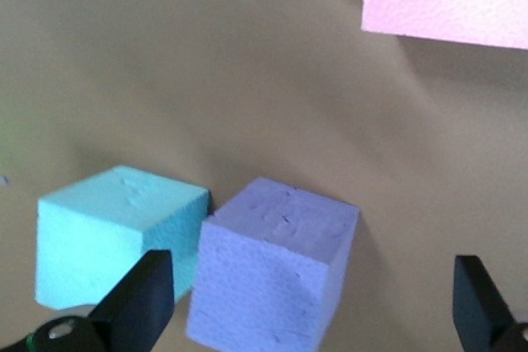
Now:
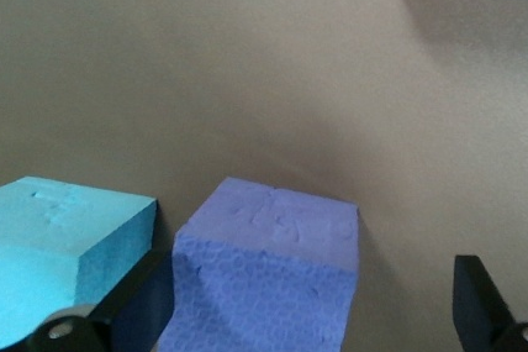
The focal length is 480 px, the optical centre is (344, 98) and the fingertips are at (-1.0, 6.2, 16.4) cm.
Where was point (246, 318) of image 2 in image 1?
[249, 288]
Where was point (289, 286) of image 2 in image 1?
[280, 269]
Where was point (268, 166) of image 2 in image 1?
[291, 170]
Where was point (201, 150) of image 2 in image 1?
[243, 154]
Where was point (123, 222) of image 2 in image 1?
[179, 208]
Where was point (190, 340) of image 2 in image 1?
[212, 298]
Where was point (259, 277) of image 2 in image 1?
[259, 260]
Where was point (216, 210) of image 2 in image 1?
[239, 205]
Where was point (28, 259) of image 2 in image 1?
[112, 231]
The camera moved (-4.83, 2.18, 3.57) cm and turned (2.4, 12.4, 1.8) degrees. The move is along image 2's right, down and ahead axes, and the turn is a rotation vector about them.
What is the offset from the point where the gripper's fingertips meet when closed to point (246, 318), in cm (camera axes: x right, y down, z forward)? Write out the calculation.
Same point in image 1: (249, 288)
Lens distortion: small
Corrected for the turn = (249, 288) rotated by (-2.4, -12.4, -1.8) degrees = (138, 331)
Parallax in x = 138 - 246 = -108 px
Pixels from centre = 138 - 344 = -206 px
Depth = (focal length * move right - pixels from centre * move ahead) / parallax = (480 * (-4.83) - (-206) * 3.57) / (-108) = (-2318.4 - (-735.42)) / (-108) = -1582.98 / (-108) = 14.7 cm
Right of the camera = (x - centre x) * depth / focal length = (246 - 344) * 14.7 / 480 = -3.0 cm
Down from the camera = (y - centre y) * depth / focal length = (318 - 98) * 14.7 / 480 = 6.7 cm
Offset = (right, down, depth) - fingertips = (-3.0, 6.7, 14.7) - (-1.0, 6.2, 16.4) = (-2.0, 0.5, -1.7) cm
Between the fingers? yes
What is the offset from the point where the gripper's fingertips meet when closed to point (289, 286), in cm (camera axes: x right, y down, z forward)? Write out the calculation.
Same point in image 1: (280, 269)
Lens distortion: small
Corrected for the turn = (280, 269) rotated by (-2.4, -12.4, -1.8) degrees = (174, 306)
Parallax in x = 174 - 289 = -115 px
Pixels from centre = 174 - 344 = -170 px
Depth = (focal length * move right - pixels from centre * move ahead) / parallax = (480 * (-4.83) - (-170) * 3.57) / (-115) = (-2318.4 - (-606.9)) / (-115) = -1711.5 / (-115) = 14.9 cm
Right of the camera = (x - centre x) * depth / focal length = (289 - 344) * 14.9 / 480 = -1.7 cm
Down from the camera = (y - centre y) * depth / focal length = (286 - 98) * 14.9 / 480 = 5.8 cm
Offset = (right, down, depth) - fingertips = (-1.7, 5.8, 14.9) - (-1.0, 6.2, 16.4) = (-0.7, -0.4, -1.5) cm
Between the fingers? yes
